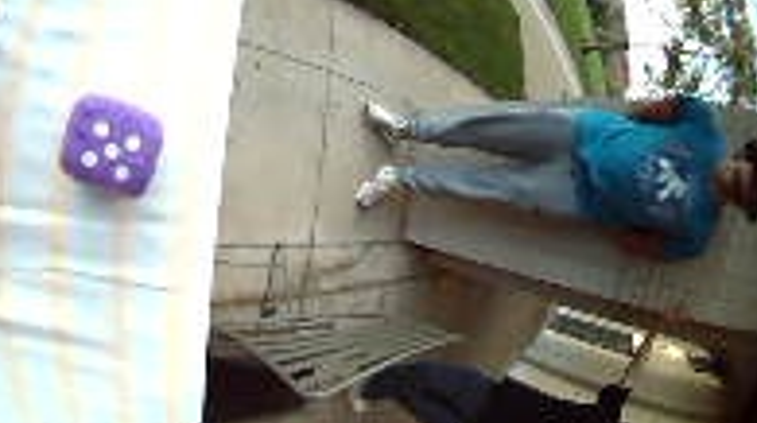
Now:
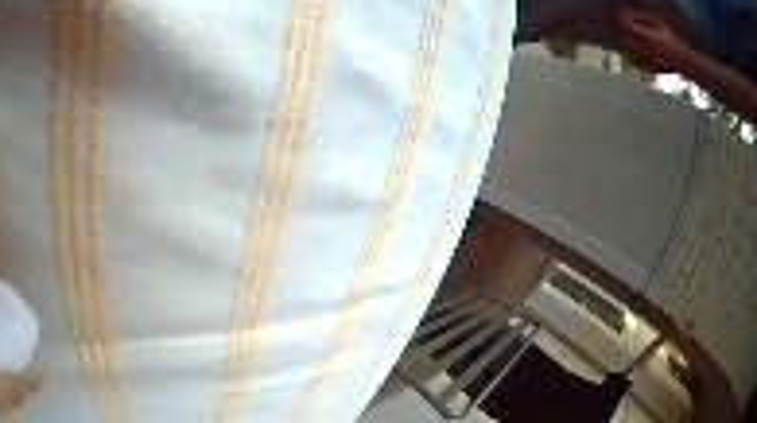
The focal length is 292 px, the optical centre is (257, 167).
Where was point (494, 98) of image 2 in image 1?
[212, 108]
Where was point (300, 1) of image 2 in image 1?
[72, 78]
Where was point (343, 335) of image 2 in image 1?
[121, 243]
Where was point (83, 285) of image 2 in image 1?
out of view
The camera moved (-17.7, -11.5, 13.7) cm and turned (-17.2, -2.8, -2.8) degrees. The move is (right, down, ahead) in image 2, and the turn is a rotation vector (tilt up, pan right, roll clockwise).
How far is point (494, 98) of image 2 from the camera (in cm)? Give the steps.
Same point in image 1: (212, 108)
Lens distortion: too large to triangulate
Depth by eye ≈ 14.7 cm
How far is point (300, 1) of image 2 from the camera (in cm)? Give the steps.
Same point in image 1: (72, 78)
Lens distortion: too large to triangulate
Depth by eye ≈ 8.3 cm
